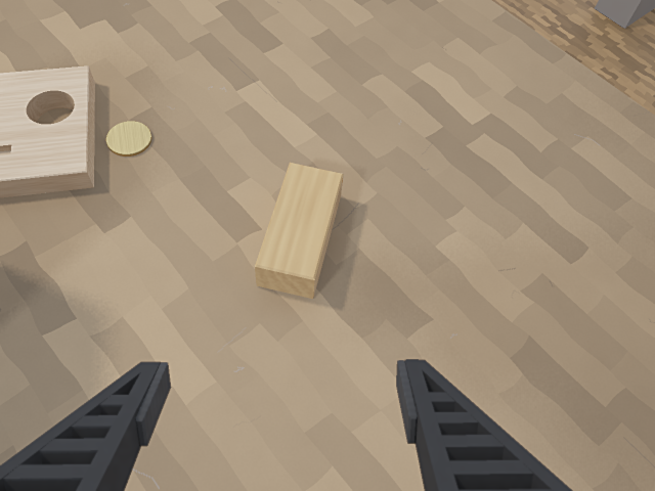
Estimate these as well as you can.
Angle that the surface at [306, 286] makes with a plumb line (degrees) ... 0
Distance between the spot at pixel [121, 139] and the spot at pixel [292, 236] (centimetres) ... 11
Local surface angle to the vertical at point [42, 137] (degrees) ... 90
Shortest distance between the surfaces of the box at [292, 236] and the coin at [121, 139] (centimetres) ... 7
